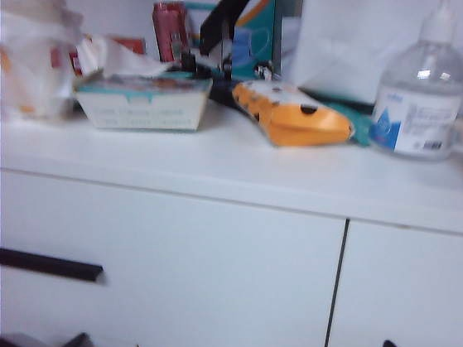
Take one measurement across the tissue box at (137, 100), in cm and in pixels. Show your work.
Actual size ~ 12.5 cm
Edges: (78, 99), (205, 102)
Size in pixels = sqrt((205 - 78)**2 + (102 - 99)**2) = 127 px
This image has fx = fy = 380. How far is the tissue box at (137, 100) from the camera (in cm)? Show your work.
Depth = focal length * actual size / size in pixels = 380 * 12.5 / 127 = 37.4 cm
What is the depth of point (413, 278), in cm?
32.0
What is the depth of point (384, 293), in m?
0.331
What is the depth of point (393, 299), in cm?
33.2
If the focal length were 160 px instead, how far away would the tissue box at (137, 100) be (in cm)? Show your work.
Depth = focal length * actual size / size in pixels = 160 * 12.5 / 127 = 15.7 cm
